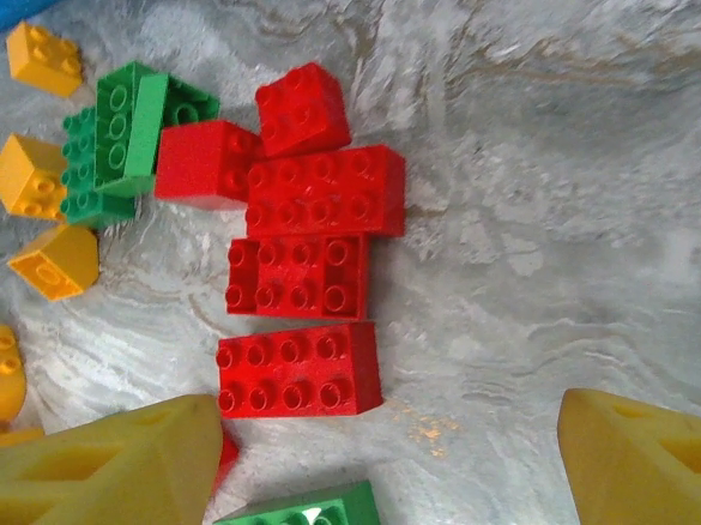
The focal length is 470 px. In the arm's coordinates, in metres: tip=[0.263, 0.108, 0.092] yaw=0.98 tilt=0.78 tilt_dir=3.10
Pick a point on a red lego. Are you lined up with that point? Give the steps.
Red lego: pixel (309, 372)
Where the gripper would land if lowered straight down: (492, 380)
Error right in the picture ≈ -0.063 m
Error up in the picture ≈ 0.002 m
Picture right, in the arm's axes = (cos(yaw), sin(yaw)) = (cos(0.98), sin(0.98)) = (0.557, 0.830)
Picture up, in the arm's axes = (-sin(yaw), cos(yaw)) = (-0.830, 0.557)
Move = error right · picture right + error up · picture up = -0.063 · (0.557, 0.830) + 0.002 · (-0.830, 0.557) = (-0.037, -0.051) m
New position = tip + move = (0.263, 0.108) + (-0.037, -0.051) = (0.226, 0.057) m
Length of the move = √((-0.037)² + (-0.051)²) = 0.063 m
Lined up (within 0.02 m)? 0.063 ≥ 0.02, so no
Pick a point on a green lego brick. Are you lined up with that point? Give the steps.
Green lego brick: pixel (169, 102)
Where the gripper would land if lowered straight down: (492, 380)
Error right in the picture ≈ -0.138 m
Error up in the picture ≈ 0.125 m
Picture right, in the arm's axes = (cos(yaw), sin(yaw)) = (cos(0.98), sin(0.98)) = (0.557, 0.830)
Picture up, in the arm's axes = (-sin(yaw), cos(yaw)) = (-0.830, 0.557)
Move = error right · picture right + error up · picture up = -0.138 · (0.557, 0.830) + 0.125 · (-0.830, 0.557) = (-0.181, -0.045) m
New position = tip + move = (0.263, 0.108) + (-0.181, -0.045) = (0.082, 0.063) m
Length of the move = √((-0.181)² + (-0.045)²) = 0.187 m
Lined up (within 0.02 m)? 0.187 ≥ 0.02, so no
